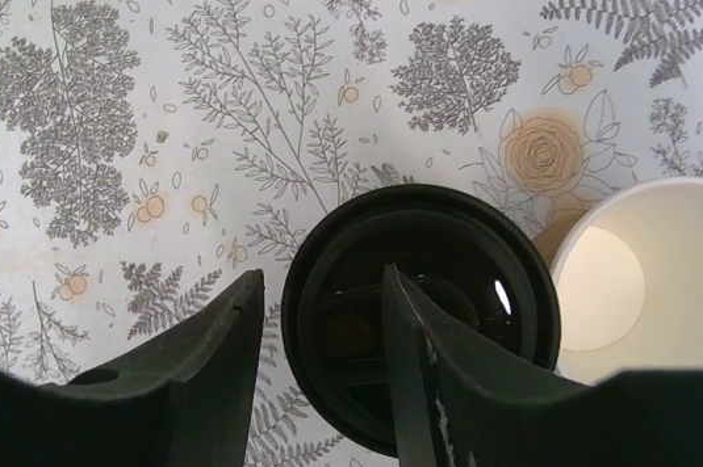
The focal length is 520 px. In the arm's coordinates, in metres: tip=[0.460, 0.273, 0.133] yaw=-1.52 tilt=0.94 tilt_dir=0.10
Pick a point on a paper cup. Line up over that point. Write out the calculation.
Paper cup: pixel (649, 272)
Where the gripper would land: (326, 279)
Offset right in the image ≈ 0.149 m
Offset up in the image ≈ -0.003 m
Image right, in the arm's axes = (cos(yaw), sin(yaw)) = (cos(-1.52), sin(-1.52)) = (0.051, -0.999)
Image up, in the arm's axes = (-sin(yaw), cos(yaw)) = (0.999, 0.051)
Move = offset right × image right + offset up × image up = 0.149 × (0.051, -0.999) + (-0.003) × (0.999, 0.051) = (0.005, -0.149) m
Goal = tip + move = (0.460, 0.273) + (0.005, -0.149) = (0.465, 0.124) m
Length of the move = √(0.005² + (-0.149)²) = 0.149 m
Lined up before the move (within 0.02 m)? 0.149 ≥ 0.02, so no
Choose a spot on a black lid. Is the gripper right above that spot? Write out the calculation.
Black lid: pixel (465, 255)
Where the gripper would land: (326, 279)
Offset right in the image ≈ 0.042 m
Offset up in the image ≈ 0.007 m
Image right, in the arm's axes = (cos(yaw), sin(yaw)) = (cos(-1.52), sin(-1.52)) = (0.051, -0.999)
Image up, in the arm's axes = (-sin(yaw), cos(yaw)) = (0.999, 0.051)
Move = offset right × image right + offset up × image up = 0.042 × (0.051, -0.999) + 0.007 × (0.999, 0.051) = (0.009, -0.042) m
Goal = tip + move = (0.460, 0.273) + (0.009, -0.042) = (0.469, 0.231) m
Length of the move = √(0.009² + (-0.042)²) = 0.043 m
Lined up (within 0.02 m)? 0.043 ≥ 0.02, so no
